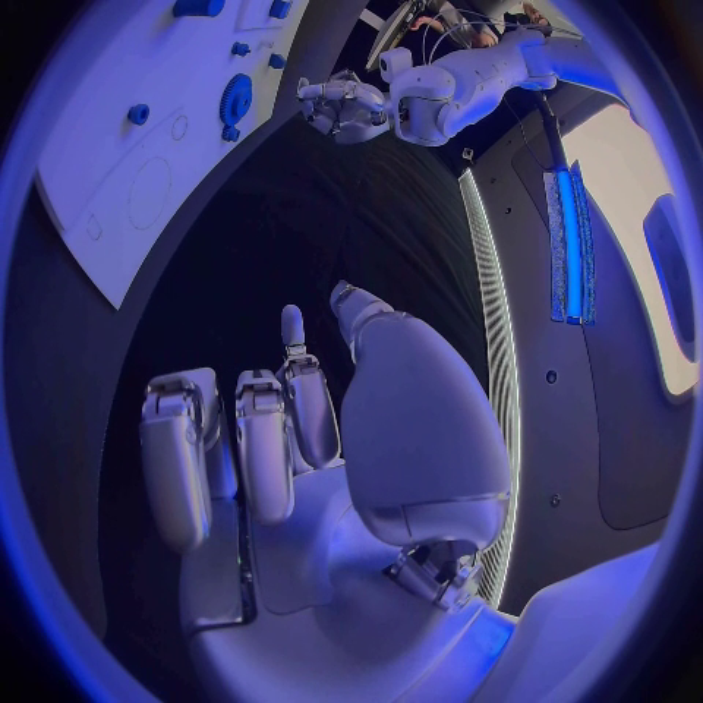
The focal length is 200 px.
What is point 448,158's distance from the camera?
1.88 metres

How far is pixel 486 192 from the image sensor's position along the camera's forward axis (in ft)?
5.28

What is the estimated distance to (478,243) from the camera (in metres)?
1.45

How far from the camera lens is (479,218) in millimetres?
1568

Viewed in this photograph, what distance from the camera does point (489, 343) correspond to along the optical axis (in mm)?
1145

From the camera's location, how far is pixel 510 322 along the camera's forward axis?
46.78 inches

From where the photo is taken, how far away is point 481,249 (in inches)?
56.28
